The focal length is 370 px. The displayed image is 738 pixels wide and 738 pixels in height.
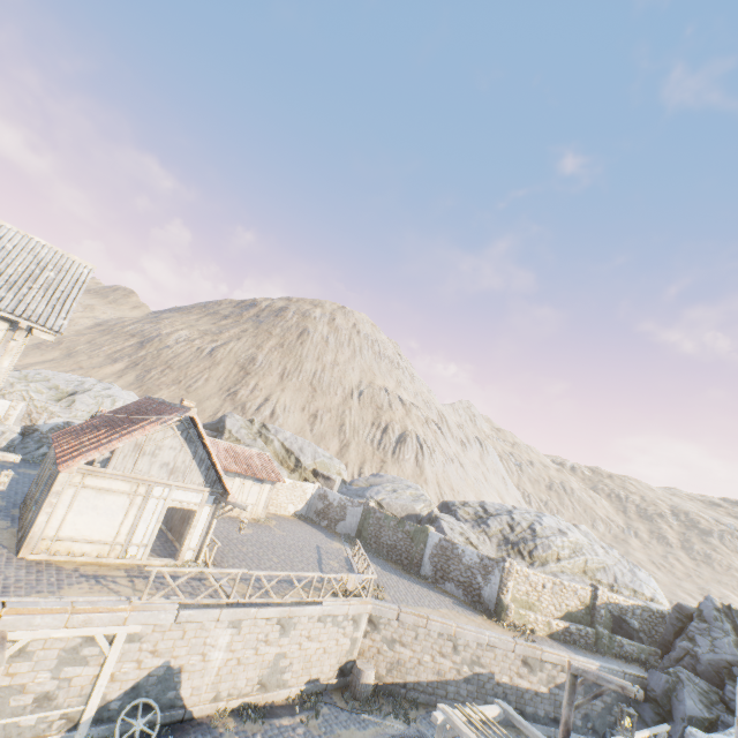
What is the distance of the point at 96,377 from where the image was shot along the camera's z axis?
195 feet

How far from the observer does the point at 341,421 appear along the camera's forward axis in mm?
65188

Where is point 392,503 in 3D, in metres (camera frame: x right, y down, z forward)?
(2.06, 11.73, 32.22)

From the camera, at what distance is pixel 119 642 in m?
10.5

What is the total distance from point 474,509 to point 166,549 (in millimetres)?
26933

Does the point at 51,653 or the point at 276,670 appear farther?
the point at 276,670

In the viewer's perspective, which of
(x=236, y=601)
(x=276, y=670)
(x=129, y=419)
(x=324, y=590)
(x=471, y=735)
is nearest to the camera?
(x=471, y=735)

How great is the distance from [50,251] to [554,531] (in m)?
37.5

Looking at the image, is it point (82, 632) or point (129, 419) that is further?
point (129, 419)

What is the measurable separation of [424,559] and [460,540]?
348cm

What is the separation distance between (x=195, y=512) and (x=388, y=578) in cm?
1279

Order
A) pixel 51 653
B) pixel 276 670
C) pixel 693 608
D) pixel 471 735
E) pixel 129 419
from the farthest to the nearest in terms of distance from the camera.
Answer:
1. pixel 693 608
2. pixel 129 419
3. pixel 276 670
4. pixel 471 735
5. pixel 51 653

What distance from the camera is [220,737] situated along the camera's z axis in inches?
456

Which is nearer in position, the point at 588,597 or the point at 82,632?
the point at 82,632

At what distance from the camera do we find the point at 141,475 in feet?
45.8

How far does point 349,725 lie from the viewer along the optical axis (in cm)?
1386

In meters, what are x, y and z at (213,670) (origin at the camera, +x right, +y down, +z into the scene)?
(-5.24, 10.19, 12.47)

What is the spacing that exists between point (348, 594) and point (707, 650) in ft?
57.7

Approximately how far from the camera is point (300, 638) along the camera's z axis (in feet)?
48.4

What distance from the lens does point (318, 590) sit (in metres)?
16.9

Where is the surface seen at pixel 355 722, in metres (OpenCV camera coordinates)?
(-0.51, 13.54, 14.14)

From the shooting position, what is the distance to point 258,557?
62.1 feet

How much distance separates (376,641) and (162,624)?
9.95m
